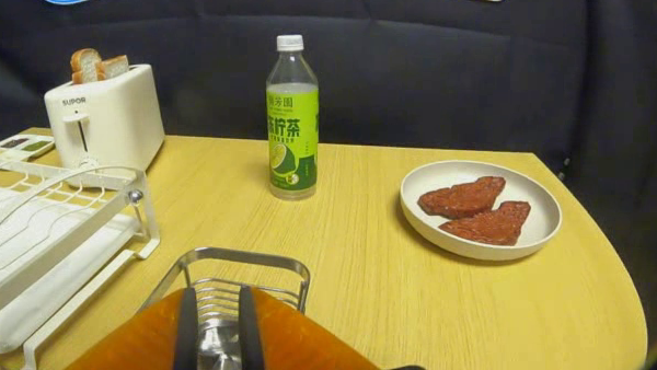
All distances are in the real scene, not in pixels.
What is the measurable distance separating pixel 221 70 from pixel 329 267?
0.472 metres

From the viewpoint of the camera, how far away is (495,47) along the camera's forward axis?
0.603m

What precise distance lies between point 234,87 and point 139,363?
24.14 inches

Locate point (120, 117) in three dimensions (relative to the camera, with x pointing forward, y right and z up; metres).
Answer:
(0.380, -0.252, 0.094)

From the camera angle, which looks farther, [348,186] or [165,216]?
[348,186]

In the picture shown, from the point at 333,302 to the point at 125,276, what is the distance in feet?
0.616

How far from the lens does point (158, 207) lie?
39.8 cm

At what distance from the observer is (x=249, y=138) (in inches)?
26.42

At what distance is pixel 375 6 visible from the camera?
556mm

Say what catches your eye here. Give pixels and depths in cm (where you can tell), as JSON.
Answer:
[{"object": "wire basket", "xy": [234, 263]}, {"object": "white plate", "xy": [447, 236], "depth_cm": 31.8}, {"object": "green-labelled bottle", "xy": [292, 123], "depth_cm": 37.7}, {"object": "white toaster", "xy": [105, 116], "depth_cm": 36.3}]

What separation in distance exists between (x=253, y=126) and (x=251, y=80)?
0.333 ft

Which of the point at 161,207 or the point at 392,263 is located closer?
the point at 392,263

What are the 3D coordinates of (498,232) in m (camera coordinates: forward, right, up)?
(0.337, 0.179, -0.058)

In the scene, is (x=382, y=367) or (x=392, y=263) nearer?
(x=382, y=367)

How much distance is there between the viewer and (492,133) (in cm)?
68.8

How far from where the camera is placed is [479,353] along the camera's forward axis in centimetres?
22.1

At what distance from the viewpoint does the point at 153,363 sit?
0.082m

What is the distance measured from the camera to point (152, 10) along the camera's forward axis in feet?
1.743
